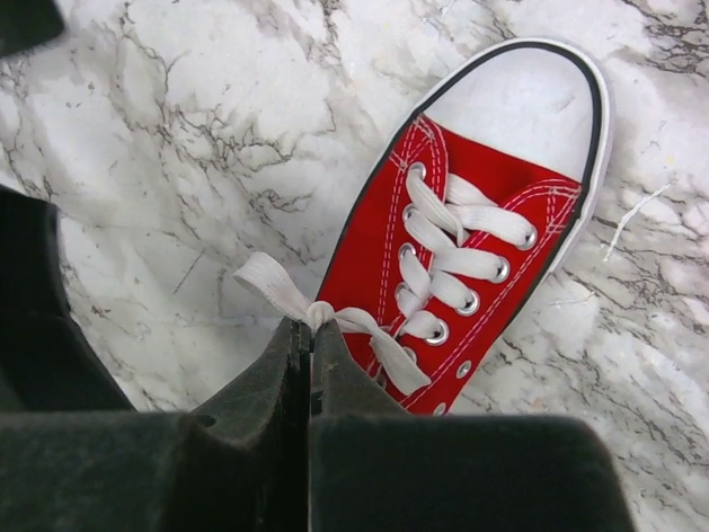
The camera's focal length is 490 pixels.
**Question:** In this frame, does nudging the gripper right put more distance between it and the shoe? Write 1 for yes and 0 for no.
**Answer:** 0

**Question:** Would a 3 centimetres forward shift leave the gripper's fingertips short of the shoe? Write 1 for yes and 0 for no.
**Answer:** 1

